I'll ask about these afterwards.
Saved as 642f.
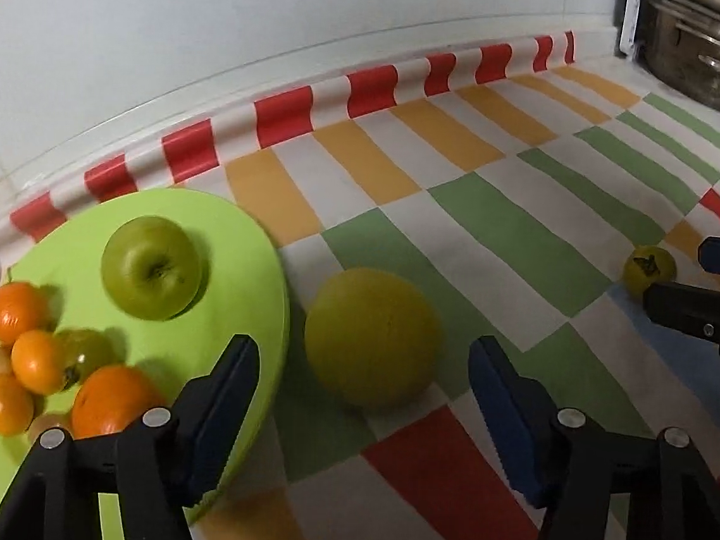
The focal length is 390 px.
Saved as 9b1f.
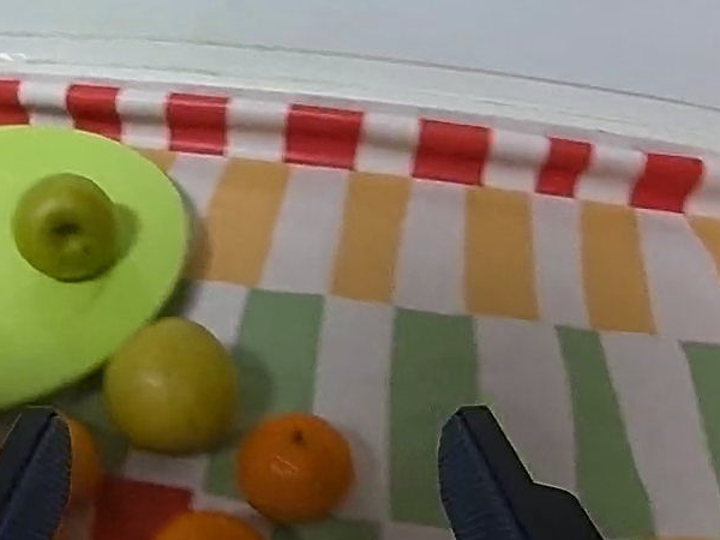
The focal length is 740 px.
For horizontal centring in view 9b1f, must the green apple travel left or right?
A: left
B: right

B

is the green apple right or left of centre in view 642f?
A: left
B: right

A

